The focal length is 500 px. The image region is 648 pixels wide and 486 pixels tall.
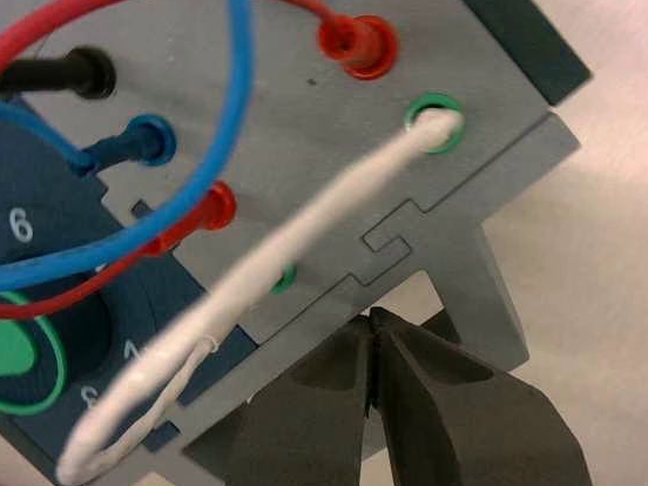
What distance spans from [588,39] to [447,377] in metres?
0.135

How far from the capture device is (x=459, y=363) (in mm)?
96

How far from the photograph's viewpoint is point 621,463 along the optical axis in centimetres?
21.1

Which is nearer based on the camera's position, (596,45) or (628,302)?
(596,45)

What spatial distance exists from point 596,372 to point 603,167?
0.085 m

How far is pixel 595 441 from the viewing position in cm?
21.1

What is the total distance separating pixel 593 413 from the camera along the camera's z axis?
207 millimetres

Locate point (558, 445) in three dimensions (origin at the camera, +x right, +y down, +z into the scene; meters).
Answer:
(0.034, 0.029, 0.071)

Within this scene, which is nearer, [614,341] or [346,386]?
[346,386]

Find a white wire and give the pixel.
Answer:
(294, 244)

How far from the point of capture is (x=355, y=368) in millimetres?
96

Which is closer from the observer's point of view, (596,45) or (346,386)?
(346,386)

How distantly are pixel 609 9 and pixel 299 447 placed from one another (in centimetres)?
16.7

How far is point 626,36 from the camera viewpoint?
159 mm

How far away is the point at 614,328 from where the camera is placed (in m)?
0.192

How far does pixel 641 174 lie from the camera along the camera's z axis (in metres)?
0.172

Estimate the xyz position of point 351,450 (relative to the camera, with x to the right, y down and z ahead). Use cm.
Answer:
(0.4, 2.9, 7.1)

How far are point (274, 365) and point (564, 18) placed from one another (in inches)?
5.79
